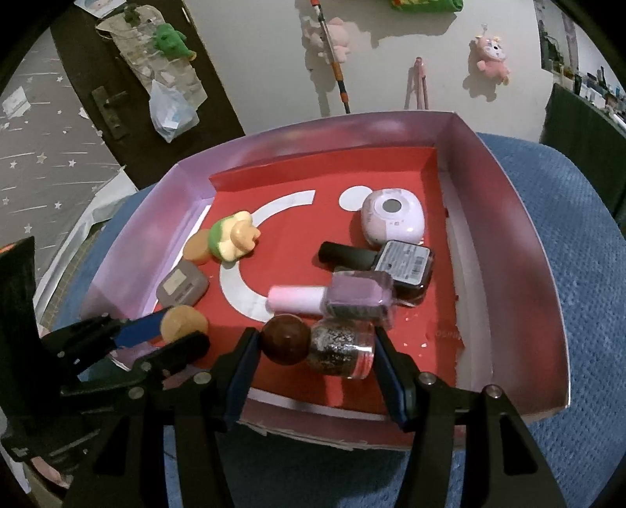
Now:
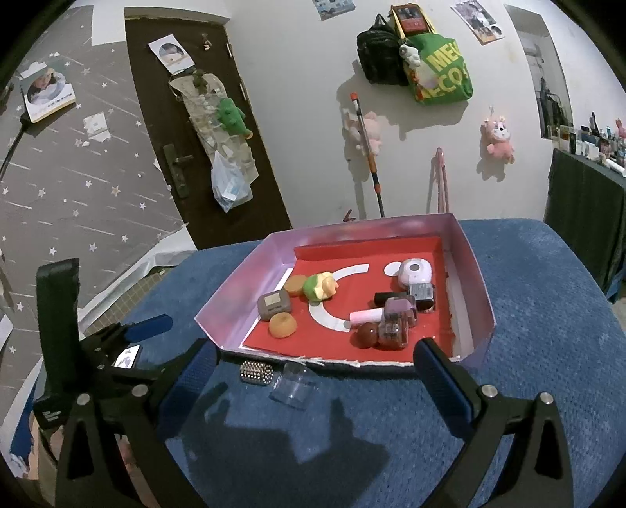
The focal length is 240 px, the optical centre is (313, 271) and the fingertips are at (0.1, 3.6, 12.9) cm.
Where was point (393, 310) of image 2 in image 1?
[343, 300]
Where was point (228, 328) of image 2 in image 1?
[132, 310]
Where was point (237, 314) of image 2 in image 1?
[142, 288]
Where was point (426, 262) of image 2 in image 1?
[412, 195]
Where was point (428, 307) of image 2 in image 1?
[414, 295]
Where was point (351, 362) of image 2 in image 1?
[252, 424]
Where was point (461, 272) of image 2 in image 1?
[471, 208]
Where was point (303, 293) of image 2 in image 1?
[211, 252]
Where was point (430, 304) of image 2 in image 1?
[419, 291]
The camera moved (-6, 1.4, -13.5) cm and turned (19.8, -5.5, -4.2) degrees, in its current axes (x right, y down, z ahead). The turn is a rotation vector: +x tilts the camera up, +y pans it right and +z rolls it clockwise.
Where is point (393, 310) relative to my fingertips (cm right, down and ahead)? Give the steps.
Match in image 1: (343, 300)
Lens distortion: small
With the camera's turn undone = (343, 300) rotated by (-19.8, 5.5, 4.2) degrees = (366, 397)
Parallax in y = 397 - 310 = 87 px
Pixels from centre = 397 - 271 = 126 px
Depth = (focal length * move down - pixels from centre * move ahead) / parallax = (240 * 1.4 - 126 * (-13.5)) / 87 = (336 - (-1701)) / 87 = 2037 / 87 = 23.4 cm
Right of the camera: about 8.1 cm
Down from the camera: about 4.0 cm
Offset = (right, down, depth) - fingertips = (8.1, 4.0, 23.4) - (0.1, 3.6, 12.9) = (8.0, 0.4, 10.5) cm
If I closed now, would that point be between the fingertips? no
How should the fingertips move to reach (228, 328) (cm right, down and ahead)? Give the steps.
Match in image 1: (132, 310)
Lens distortion: too large to triangulate
Depth by eye: about 31.6 cm
Right of the camera: about -12.0 cm
Down from the camera: about 8.1 cm
Offset = (right, down, depth) - fingertips = (-12.0, 8.1, 31.6) - (0.1, 3.6, 12.9) = (-12.1, 4.5, 18.7) cm
If I closed now, would that point be between the fingertips? no
